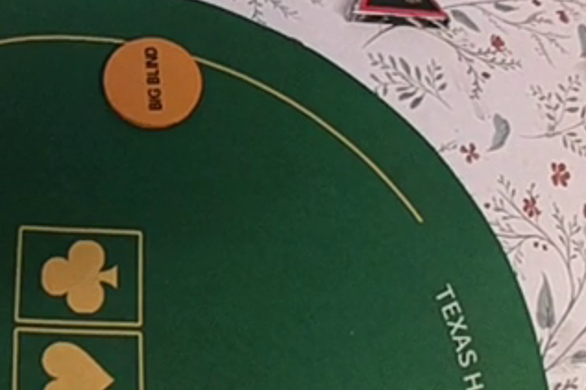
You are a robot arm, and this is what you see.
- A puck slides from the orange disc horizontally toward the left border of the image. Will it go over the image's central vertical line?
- No
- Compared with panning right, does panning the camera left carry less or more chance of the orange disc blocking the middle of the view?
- More
